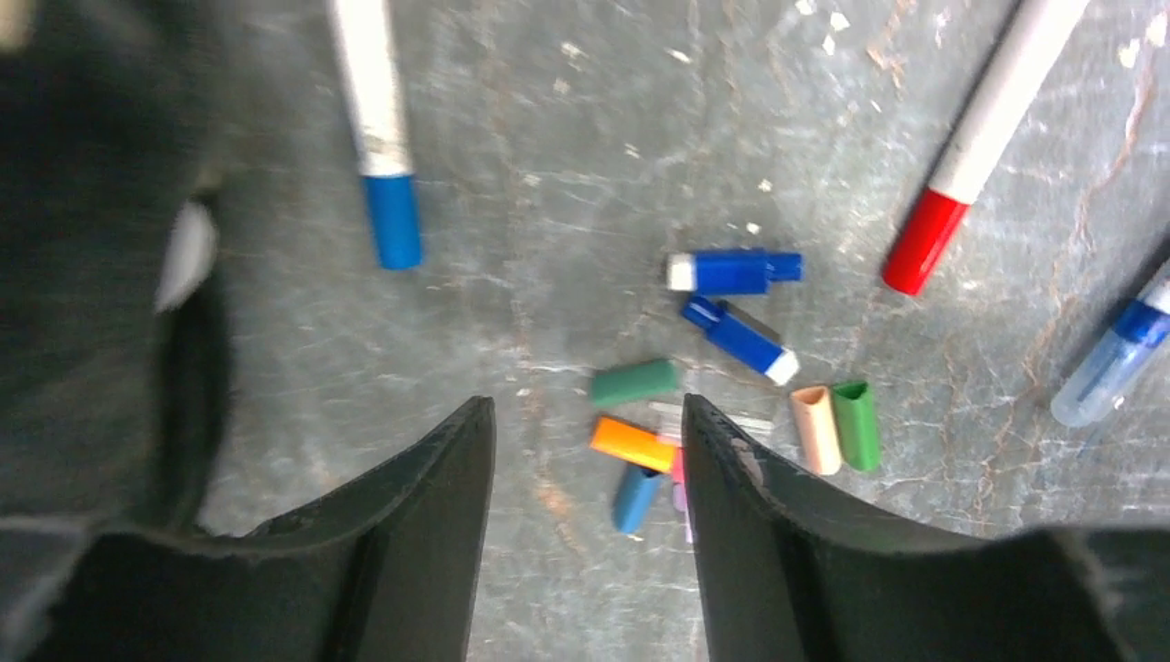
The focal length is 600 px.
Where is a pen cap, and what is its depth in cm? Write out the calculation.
Pixel: (633, 382)
Edges: (590, 392), (676, 371)
Size in the image = √((676 − 590)² + (392 − 371)²) = 89 px
Physical size ≈ 3.2 cm
Depth = focal length × physical size / size in the image = 600 × 3.2 / 89 = 21.6 cm
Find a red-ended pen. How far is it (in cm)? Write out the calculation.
Pixel: (972, 138)
Edges: (956, 125), (1002, 151)
Size in the image = √((1002 − 956)² + (151 − 125)²) = 53 px
Physical size ≈ 1.4 cm
Depth = focal length × physical size / size in the image = 600 × 1.4 / 53 = 15.8 cm
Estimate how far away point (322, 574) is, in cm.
5.3
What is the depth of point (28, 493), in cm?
13.0
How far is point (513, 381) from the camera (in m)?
0.23
